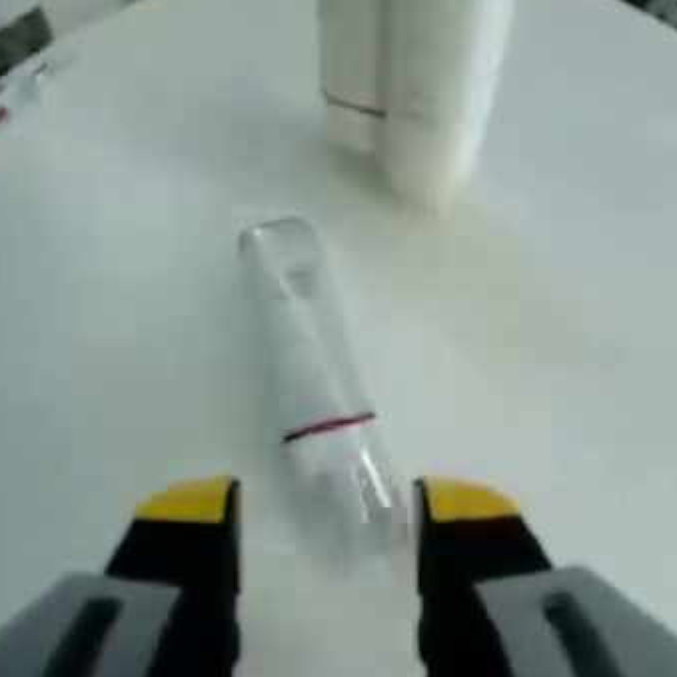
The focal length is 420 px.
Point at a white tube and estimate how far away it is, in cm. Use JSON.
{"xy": [324, 414], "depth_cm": 11.5}
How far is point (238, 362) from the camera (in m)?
0.155
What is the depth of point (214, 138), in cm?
23.1
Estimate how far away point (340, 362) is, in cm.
12.6
